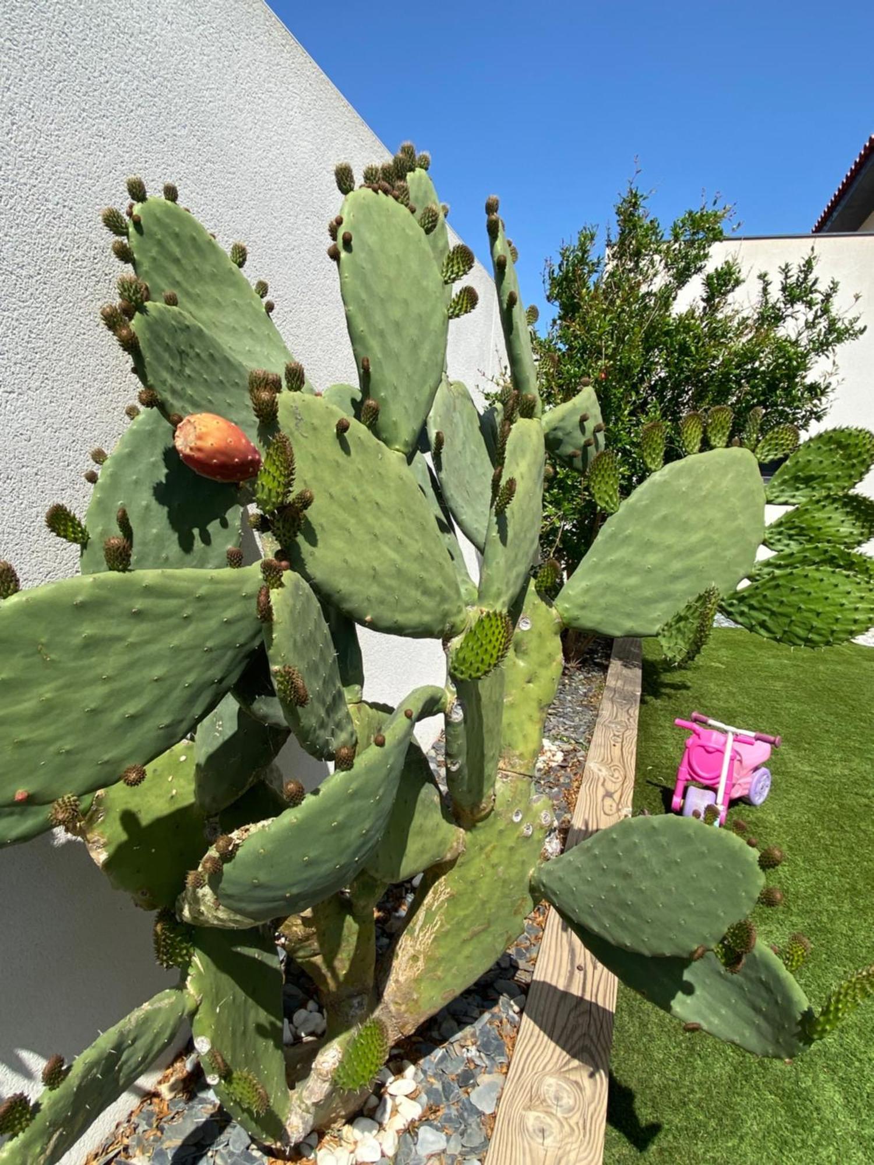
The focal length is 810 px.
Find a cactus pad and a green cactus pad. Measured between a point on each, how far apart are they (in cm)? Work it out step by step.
Cactus pad: at (654, 884), depth: about 100.0 cm
Green cactus pad: at (397, 298), depth: about 104.4 cm
Offset across the image: about 80.3 cm
Depth offset = 104.4 - 100.0 = 4.4 cm
Total distance = sqrt(offset across the image^2 + depth offset^2) = sqrt(80.3^2 + 4.4^2) = 80.4 cm
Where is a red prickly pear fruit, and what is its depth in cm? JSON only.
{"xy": [215, 447], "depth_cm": 76.4}
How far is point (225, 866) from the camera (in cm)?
77.0
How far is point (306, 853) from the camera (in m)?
0.794
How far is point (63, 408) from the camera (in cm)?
105.5
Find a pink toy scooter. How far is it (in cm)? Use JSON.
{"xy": [721, 766], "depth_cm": 211.9}
